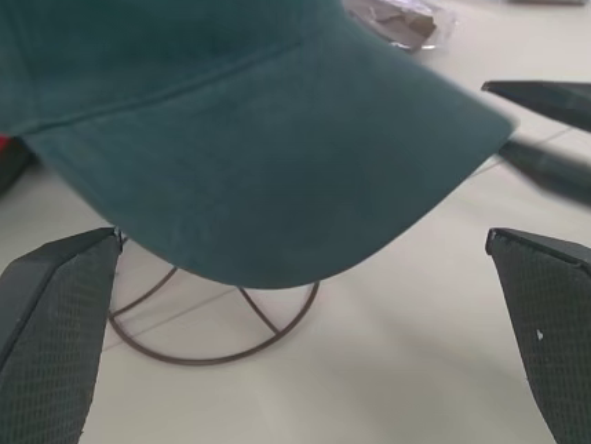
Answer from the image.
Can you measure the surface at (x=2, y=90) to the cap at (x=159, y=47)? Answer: 2.4 in
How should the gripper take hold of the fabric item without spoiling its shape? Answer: Grip the brim gently.
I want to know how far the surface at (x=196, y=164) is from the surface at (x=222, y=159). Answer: 0.4 in
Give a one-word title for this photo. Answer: Cap
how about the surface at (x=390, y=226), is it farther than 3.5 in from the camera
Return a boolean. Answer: true
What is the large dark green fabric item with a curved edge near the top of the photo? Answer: It is a cap with a curved brim.
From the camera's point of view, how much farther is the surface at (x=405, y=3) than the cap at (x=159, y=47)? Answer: 18.4 in
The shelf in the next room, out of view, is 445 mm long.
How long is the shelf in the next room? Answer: 445 mm
